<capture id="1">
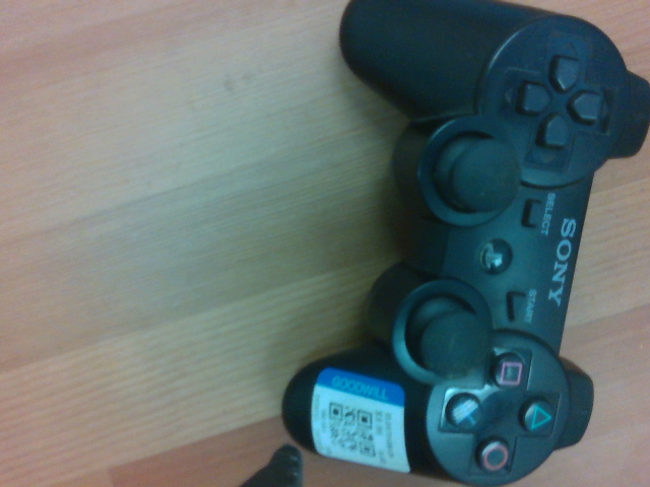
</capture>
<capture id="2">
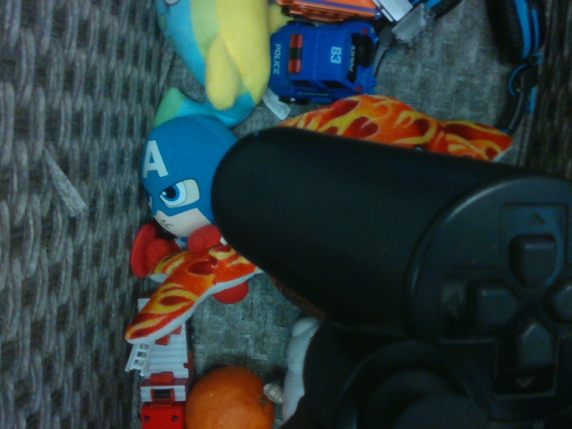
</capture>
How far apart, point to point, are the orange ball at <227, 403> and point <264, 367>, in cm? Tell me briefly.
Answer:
Around 5.6 cm, point to point.
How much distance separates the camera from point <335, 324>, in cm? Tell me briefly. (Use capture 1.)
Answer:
20.2 cm from the camera.
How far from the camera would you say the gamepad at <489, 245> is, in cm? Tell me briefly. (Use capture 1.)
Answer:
15.8 cm or so.
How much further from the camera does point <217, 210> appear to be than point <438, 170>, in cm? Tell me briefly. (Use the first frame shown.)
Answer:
5.0 cm farther.
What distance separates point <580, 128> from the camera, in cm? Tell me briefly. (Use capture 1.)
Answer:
Depth: 15.2 cm.
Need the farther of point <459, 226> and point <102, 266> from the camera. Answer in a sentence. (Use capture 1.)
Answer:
I think point <102, 266>.
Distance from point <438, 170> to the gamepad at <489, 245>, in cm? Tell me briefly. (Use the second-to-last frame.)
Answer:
Around 2.8 cm, point to point.
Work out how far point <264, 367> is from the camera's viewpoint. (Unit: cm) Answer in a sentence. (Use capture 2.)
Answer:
Its depth is about 46.3 cm.
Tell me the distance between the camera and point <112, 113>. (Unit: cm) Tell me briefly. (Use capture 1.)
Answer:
Roughly 18.8 cm.
